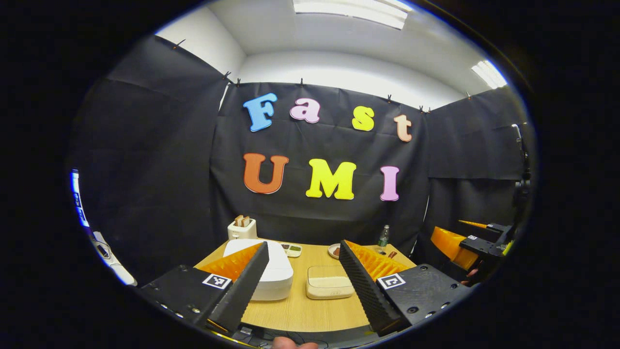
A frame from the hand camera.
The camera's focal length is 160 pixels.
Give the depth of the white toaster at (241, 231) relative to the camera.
roughly 0.693 meters

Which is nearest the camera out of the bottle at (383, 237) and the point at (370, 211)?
the bottle at (383, 237)

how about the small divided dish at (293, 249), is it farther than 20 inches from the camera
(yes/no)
yes

